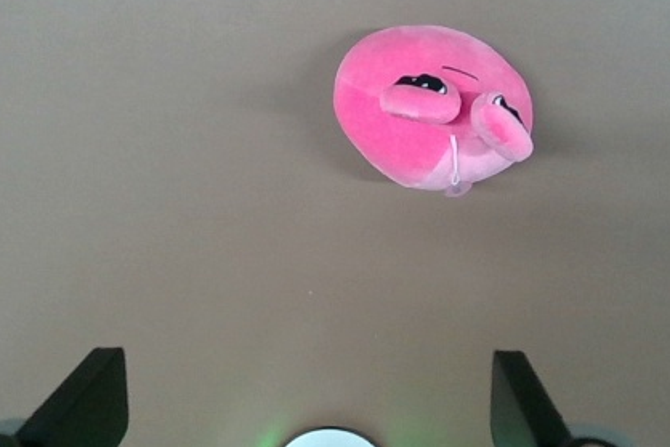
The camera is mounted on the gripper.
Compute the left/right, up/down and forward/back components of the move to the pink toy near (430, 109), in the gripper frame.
2.8 in right, then 2.8 in up, then 12.3 in forward
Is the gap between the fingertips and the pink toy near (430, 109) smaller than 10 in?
no
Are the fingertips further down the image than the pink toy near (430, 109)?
yes
